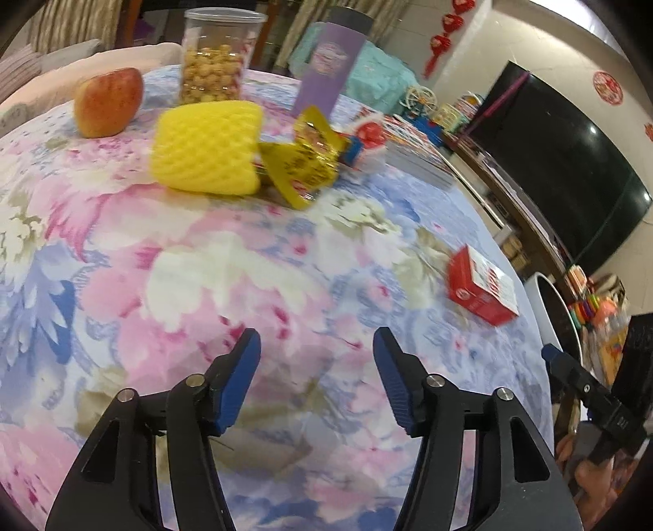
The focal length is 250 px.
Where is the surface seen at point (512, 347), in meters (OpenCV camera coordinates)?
(0.212, 0.084, 0.198)

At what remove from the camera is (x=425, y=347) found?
6.21 inches

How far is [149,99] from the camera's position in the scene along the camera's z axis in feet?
0.77

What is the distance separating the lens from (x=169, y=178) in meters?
0.13

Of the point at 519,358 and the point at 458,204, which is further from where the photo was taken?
the point at 458,204

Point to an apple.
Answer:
(108,102)

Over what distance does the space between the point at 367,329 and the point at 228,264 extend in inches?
3.64

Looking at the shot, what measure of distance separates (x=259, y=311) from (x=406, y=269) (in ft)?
0.41

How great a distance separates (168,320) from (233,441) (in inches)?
2.62

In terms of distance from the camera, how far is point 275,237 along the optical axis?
0.544 ft

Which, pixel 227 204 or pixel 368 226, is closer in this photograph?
pixel 227 204

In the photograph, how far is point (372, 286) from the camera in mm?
172

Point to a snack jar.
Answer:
(214, 61)

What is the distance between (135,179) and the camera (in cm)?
15.0

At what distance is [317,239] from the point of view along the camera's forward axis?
178 mm

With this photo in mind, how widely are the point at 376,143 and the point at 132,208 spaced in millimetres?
236

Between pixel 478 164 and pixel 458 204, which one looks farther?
pixel 478 164

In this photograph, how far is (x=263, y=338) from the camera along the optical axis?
0.411ft

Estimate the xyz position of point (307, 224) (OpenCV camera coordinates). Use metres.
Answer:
(-0.005, -0.032, 0.183)

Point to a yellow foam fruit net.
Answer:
(206,148)
